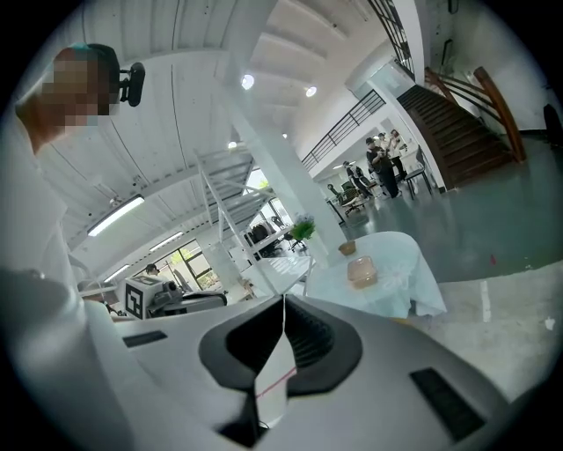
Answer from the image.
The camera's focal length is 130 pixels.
- depth excess of the spot at pixel <364, 218> over the spot at pixel <339, 226> (metres): 1.7
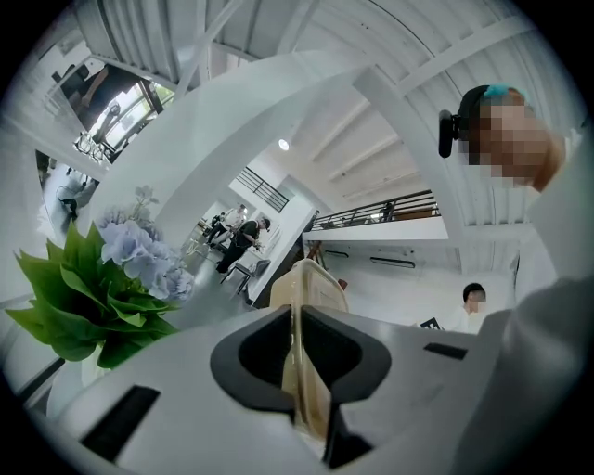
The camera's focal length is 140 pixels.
- depth excess of the spot at pixel <331, 185> over the spot at pixel <225, 204> (metres): 1.2
